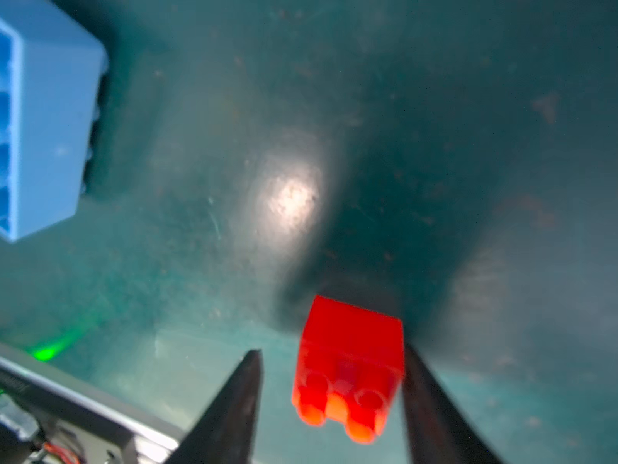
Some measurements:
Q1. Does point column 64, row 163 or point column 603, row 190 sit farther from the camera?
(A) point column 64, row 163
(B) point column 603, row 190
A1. (A)

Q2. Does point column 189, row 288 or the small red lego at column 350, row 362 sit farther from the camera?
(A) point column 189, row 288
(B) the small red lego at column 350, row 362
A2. (A)

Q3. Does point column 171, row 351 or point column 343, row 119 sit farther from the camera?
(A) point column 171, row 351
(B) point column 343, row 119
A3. (A)

